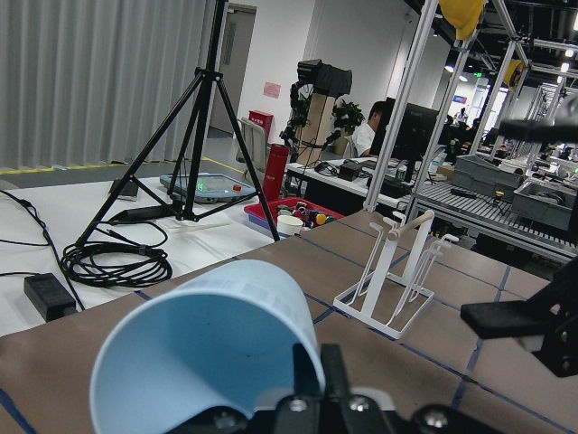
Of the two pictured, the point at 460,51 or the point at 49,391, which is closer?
the point at 49,391

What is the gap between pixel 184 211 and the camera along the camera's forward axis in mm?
1113

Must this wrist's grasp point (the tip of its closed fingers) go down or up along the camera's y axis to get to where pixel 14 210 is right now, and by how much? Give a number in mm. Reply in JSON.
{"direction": "up", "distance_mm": 78}

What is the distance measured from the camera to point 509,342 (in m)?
0.80

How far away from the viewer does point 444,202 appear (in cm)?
187.1

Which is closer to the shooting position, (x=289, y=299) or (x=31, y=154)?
(x=289, y=299)

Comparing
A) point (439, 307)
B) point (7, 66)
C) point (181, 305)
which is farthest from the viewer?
point (7, 66)

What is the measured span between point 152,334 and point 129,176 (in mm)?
831

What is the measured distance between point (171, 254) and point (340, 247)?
412 mm

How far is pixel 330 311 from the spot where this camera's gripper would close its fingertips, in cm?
60.5

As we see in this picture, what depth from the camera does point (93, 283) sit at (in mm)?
782

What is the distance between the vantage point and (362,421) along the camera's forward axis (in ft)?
0.35

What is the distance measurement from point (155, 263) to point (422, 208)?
133.2cm

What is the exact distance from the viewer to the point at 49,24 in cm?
312.9

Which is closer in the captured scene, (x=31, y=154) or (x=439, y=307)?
(x=439, y=307)

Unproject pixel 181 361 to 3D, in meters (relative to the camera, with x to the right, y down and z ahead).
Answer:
(-0.051, 0.067, 0.196)

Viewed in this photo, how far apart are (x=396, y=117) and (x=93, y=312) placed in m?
1.04

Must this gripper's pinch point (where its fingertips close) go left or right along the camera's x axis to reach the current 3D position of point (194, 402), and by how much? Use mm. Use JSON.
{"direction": "left", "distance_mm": 56}

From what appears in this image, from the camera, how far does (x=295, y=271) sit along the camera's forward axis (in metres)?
0.87

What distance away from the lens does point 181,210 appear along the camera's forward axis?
1.17 metres

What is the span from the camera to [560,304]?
0.902 feet

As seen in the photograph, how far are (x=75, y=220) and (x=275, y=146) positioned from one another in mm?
655

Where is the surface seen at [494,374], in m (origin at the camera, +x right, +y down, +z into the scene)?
(0.331, 0.254, 0.682)

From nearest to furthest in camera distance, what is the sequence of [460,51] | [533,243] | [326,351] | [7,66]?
1. [326,351]
2. [533,243]
3. [460,51]
4. [7,66]

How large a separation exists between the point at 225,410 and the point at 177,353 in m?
0.10

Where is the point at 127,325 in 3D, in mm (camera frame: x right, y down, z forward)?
(-63, 41, 162)

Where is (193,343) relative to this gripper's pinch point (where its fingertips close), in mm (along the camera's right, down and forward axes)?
(-60, 3, 43)
